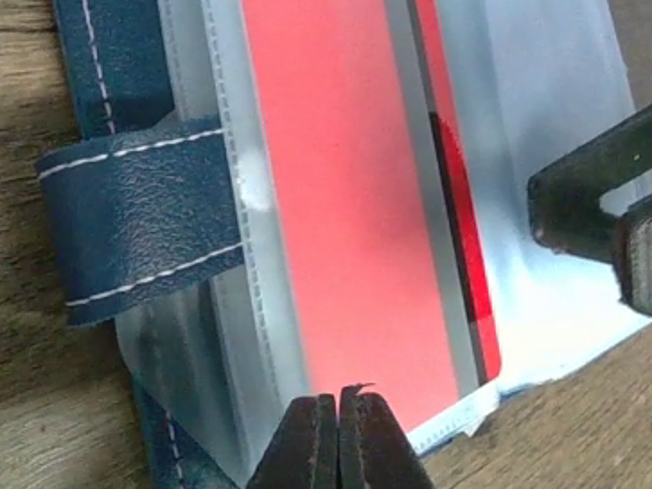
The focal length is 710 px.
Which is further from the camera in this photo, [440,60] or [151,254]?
[440,60]

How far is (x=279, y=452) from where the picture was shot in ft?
0.251

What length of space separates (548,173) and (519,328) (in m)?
0.033

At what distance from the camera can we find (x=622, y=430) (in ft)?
0.627

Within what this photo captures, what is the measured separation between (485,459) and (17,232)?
107 millimetres

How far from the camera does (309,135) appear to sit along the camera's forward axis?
0.111 m

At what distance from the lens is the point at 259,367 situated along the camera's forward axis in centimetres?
10.1

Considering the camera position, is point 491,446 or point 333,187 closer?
point 333,187

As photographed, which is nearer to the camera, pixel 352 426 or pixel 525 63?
pixel 352 426

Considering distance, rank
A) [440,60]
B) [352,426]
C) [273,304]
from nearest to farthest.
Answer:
[352,426], [273,304], [440,60]

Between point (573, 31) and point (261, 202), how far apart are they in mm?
104

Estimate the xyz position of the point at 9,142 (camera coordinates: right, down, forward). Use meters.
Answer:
(-0.044, -0.014, 0.097)

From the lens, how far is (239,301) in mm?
101

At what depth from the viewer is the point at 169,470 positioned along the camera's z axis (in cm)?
10.5

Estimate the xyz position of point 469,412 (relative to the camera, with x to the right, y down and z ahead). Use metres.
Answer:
(0.027, 0.032, 0.136)

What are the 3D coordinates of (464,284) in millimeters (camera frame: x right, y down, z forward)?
(27, 8, 137)

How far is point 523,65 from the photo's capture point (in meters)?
0.153

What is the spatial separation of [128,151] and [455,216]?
0.069 metres

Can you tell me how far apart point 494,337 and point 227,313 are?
0.214ft

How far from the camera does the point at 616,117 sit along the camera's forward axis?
0.175 metres

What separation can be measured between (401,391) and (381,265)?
2.2 centimetres

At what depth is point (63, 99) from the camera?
102 millimetres

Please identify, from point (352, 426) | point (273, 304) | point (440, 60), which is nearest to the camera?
point (352, 426)
